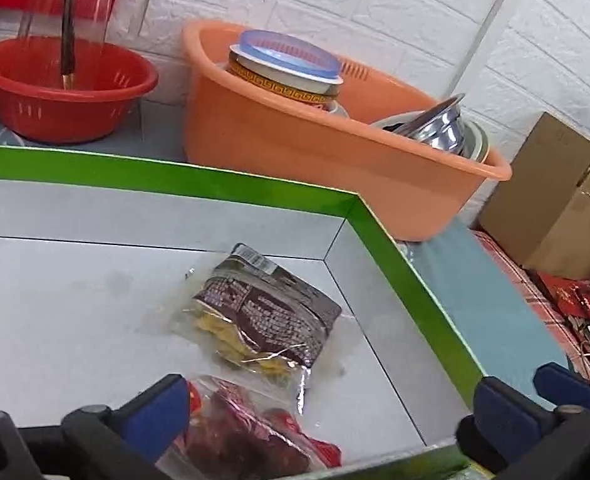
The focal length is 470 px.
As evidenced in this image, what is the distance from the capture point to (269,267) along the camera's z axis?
1.000 feet

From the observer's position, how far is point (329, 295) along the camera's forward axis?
1.150 feet

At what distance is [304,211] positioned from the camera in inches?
13.47

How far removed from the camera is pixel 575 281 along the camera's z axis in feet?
2.56

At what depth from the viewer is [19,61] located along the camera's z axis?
1.256 ft

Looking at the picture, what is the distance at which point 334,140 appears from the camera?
0.34m

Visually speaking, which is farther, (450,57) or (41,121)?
(450,57)

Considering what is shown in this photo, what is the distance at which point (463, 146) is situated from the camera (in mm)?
442

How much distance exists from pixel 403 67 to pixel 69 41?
1.400ft

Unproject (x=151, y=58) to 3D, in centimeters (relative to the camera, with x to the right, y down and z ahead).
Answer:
(-17.0, -21.2, 49.8)

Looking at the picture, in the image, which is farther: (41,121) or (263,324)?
(41,121)

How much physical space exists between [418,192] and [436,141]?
0.05 meters

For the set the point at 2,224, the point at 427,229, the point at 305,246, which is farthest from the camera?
the point at 427,229

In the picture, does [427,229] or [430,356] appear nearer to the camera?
[430,356]

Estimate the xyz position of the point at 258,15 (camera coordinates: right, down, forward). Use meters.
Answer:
(-0.046, -0.265, 0.506)

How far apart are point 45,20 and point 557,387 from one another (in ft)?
1.69

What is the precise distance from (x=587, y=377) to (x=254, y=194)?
535 millimetres

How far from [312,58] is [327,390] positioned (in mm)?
295

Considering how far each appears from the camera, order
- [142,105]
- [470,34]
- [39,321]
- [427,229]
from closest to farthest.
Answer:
[39,321], [427,229], [142,105], [470,34]

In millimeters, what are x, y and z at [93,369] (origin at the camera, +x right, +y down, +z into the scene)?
(-108, 66, 224)

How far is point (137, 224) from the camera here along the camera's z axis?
0.30 metres

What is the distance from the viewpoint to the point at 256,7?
49.9cm

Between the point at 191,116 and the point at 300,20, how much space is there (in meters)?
0.23
